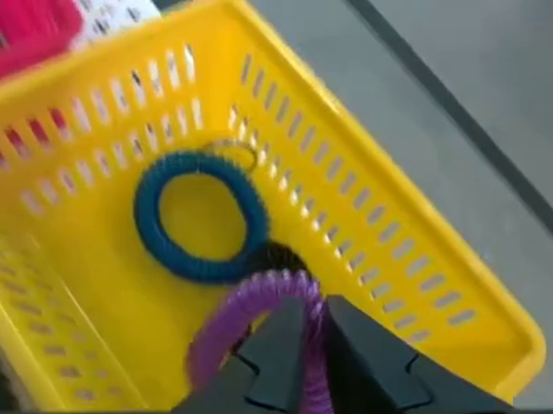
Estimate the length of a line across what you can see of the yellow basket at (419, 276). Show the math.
Real size ≈ 11.7 cm
Edge pixels: (20, 379), (385, 154)
Size in the image = √((385 - 20)² + (379 - 154)²) = 429 px
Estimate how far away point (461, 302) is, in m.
0.140
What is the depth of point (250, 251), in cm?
16.9
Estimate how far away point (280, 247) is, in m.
0.171
